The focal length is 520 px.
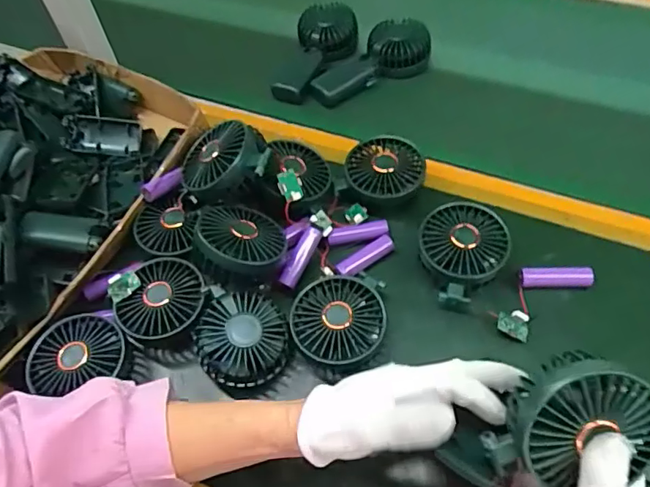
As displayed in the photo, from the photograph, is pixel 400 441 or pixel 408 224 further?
pixel 408 224

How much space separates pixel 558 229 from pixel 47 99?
616 mm

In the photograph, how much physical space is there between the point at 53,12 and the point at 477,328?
2.036 feet

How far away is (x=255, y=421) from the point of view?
1.227ft

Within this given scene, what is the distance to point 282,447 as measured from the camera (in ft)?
1.198

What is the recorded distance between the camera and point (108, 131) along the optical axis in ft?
2.098

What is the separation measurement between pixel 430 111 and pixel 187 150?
0.332 metres

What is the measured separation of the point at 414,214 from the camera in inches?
22.61

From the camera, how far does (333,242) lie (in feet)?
1.830

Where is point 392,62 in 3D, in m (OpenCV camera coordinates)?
(0.091, -0.244, 0.703)

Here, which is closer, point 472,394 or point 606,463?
point 606,463

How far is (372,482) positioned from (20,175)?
1.531ft

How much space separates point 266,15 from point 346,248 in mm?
464

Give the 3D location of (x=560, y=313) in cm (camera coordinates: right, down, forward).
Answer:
(22.9, 6.8, 50.8)

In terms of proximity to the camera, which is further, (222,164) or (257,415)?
(222,164)

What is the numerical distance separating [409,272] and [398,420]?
0.754 ft

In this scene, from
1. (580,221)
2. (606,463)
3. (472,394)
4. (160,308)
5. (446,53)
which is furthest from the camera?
(446,53)

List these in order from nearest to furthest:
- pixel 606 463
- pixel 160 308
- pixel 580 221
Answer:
pixel 606 463 → pixel 160 308 → pixel 580 221

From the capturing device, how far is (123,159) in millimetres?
629

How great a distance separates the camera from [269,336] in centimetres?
47.2

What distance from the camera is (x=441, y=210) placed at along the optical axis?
1.744 feet

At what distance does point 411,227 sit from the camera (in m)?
0.563

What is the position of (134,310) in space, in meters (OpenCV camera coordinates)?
(-0.180, 0.063, 0.494)
